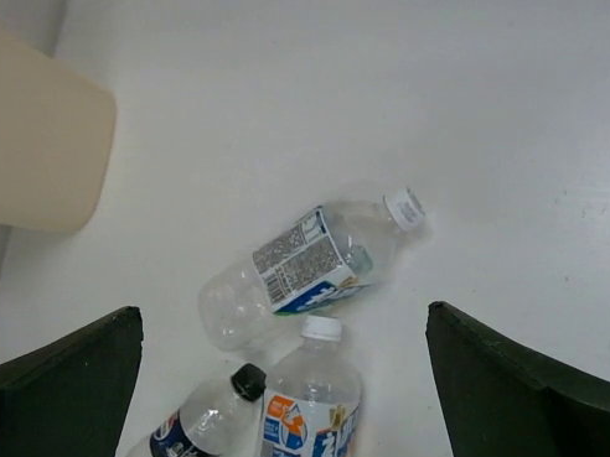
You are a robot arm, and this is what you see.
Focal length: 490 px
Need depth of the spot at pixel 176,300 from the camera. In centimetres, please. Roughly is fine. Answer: 50
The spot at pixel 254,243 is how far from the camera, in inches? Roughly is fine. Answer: 18
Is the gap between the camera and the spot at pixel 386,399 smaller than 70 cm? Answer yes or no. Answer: yes
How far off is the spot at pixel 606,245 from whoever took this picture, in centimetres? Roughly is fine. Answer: 31
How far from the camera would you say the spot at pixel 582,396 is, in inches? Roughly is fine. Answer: 3
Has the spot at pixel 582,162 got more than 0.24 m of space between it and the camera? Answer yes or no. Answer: yes
